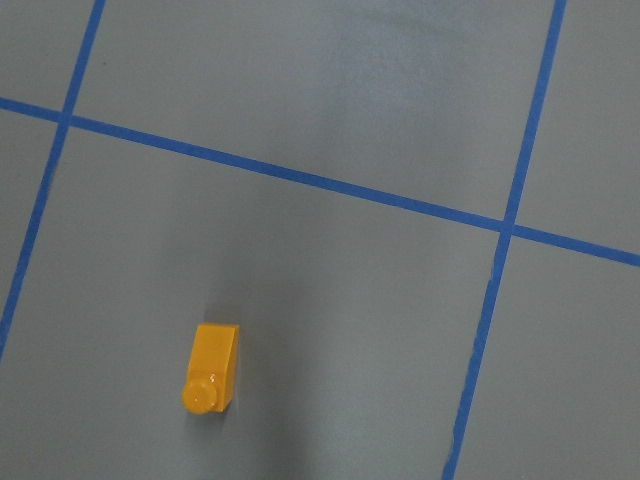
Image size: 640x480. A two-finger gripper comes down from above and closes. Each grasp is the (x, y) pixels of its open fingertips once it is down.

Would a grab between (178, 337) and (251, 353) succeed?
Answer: Yes

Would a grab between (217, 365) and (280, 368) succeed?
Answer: No

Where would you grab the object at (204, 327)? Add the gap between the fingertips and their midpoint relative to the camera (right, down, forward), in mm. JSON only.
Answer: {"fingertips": [[179, 362], [244, 368]], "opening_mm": 53, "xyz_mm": [-88, 102, 374]}

